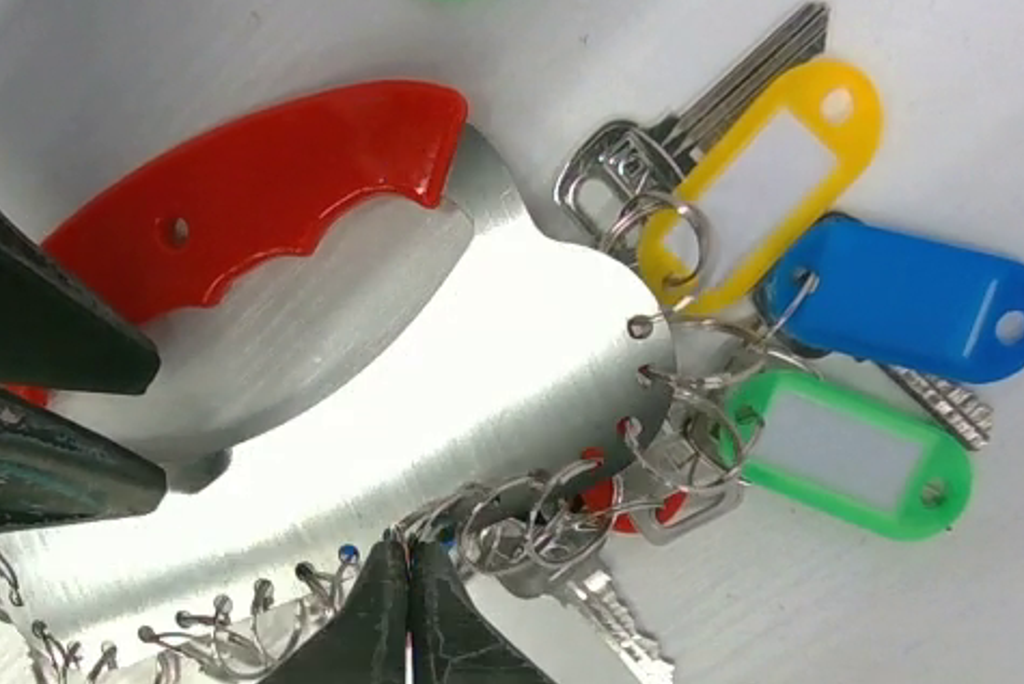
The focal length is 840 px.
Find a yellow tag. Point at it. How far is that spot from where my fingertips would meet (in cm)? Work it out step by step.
Where the fingertips would meet: at (412, 557), depth: about 14.9 cm
Yellow tag: at (807, 137), depth: about 14.4 cm
Forward = object depth - fingertip depth = 14.4 - 14.9 = -0.5 cm
Right of the fingertips: about 6.8 cm
Down from the fingertips: about -7.3 cm
Total distance = sqrt(forward^2 + right^2 + down^2) = sqrt((-0.5)^2 + 6.8^2 + (-7.3)^2) = 10.0 cm
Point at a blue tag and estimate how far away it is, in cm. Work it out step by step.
Pixel: (900, 298)
Opposite edges: (890, 363), (922, 237)
Size in pixels = sqrt((922 - 890)^2 + (363 - 237)^2) = 130 px
True size: about 2.2 cm
Distance from the camera = focal length * true size / size in pixels = 840 * 2.2 / 130 = 14.2 cm
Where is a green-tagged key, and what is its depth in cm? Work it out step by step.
Pixel: (837, 449)
Opposite edges: (727, 406), (967, 502)
Size in pixels = sqrt((967 - 727)^2 + (502 - 406)^2) = 258 px
True size: about 4.8 cm
Distance from the camera = focal length * true size / size in pixels = 840 * 4.8 / 258 = 15.6 cm
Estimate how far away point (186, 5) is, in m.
0.153
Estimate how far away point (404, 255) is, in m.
0.161
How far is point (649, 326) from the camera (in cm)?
15.4
